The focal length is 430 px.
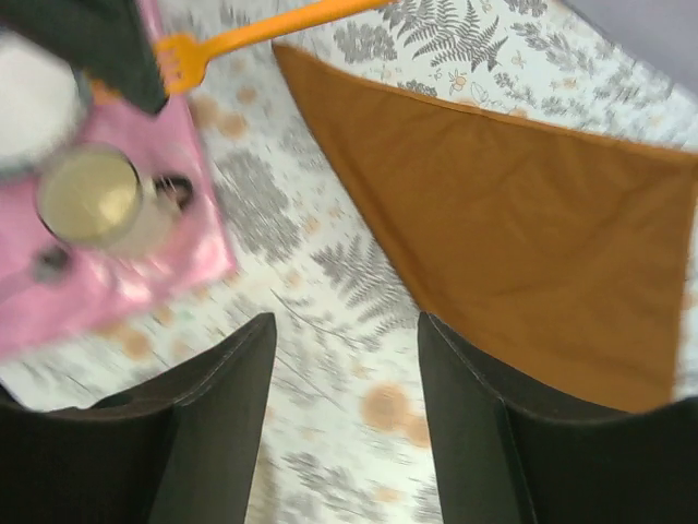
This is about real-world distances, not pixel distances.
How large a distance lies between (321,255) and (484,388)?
1.186 feet

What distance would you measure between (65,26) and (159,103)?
4.0 cm

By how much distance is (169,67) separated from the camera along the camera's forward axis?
0.180 metres

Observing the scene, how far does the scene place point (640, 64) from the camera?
1.538ft

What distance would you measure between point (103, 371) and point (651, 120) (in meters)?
0.628

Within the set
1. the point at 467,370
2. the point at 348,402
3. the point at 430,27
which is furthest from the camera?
the point at 430,27

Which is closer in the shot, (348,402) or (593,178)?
(348,402)

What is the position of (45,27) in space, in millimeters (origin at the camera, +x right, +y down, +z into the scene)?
(-113, -89, 157)

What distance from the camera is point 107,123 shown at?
1.495ft

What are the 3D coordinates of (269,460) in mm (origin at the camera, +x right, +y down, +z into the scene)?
(-75, 183, 404)

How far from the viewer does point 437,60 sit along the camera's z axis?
18.66 inches

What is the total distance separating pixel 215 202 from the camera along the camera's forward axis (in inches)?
17.07

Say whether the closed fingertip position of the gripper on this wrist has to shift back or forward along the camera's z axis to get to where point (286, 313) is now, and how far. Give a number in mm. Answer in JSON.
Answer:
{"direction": "forward", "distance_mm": 278}

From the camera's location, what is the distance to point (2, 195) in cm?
44.7

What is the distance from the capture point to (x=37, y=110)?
46.0 cm

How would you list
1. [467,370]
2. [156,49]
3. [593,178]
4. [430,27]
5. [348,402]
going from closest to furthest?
[467,370], [156,49], [348,402], [593,178], [430,27]

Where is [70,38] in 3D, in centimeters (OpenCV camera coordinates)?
(-10.6, -8.7, 16.1)

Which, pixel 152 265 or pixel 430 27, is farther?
pixel 430 27

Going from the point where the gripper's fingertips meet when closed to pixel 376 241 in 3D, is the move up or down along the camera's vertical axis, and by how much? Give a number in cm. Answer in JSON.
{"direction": "up", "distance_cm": 4.5}

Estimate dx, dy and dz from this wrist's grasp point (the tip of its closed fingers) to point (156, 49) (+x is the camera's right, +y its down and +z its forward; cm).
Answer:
(-8.0, -11.0, 2.9)

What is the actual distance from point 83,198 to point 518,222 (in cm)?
41.4

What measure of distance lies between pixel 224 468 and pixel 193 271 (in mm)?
358

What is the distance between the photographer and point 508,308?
42.1 centimetres

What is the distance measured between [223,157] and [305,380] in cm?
24.9

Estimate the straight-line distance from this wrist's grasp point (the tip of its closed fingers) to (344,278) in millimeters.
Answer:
284

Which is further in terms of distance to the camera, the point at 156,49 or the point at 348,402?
the point at 348,402

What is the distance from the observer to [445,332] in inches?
4.78
